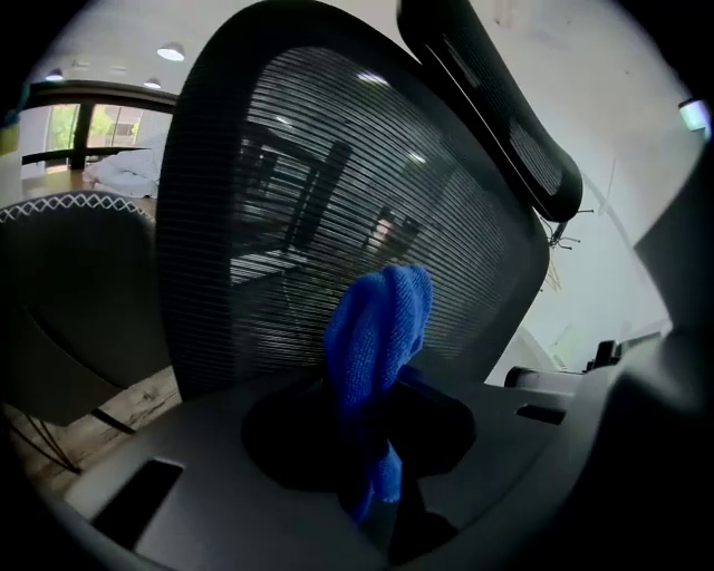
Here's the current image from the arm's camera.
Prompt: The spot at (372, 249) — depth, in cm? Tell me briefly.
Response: The estimated depth of the spot at (372, 249) from the camera is 11.8 cm.

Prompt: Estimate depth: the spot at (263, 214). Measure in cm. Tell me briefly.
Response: The camera is separated from the spot at (263, 214) by 8.4 cm.

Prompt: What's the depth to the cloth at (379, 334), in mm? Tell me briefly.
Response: The camera sees the cloth at (379, 334) at a depth of 75 mm.

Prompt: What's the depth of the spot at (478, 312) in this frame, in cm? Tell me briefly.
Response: Seen from the camera, the spot at (478, 312) lies at a depth of 20.4 cm.

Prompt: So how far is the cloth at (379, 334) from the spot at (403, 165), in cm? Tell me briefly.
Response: A string stretched from the cloth at (379, 334) to the spot at (403, 165) would measure 11.7 cm.

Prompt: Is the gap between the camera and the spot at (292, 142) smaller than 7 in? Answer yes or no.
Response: yes

